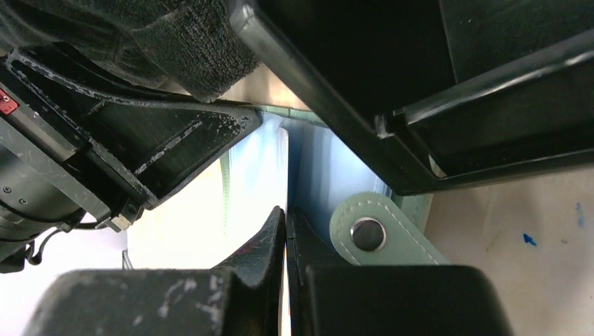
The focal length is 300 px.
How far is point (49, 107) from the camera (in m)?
0.14
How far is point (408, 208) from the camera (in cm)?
10.2
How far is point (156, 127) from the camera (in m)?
0.17
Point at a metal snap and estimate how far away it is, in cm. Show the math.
Location: (368, 234)
Endpoints: (351, 237), (384, 233)
Size in pixels = sqrt((384 - 351)**2 + (237 - 233)**2) = 33 px
Real size ~ 1.0 cm
Distance from the camera = focal length * real size / size in pixels = 300 * 1.0 / 33 = 9.1 cm
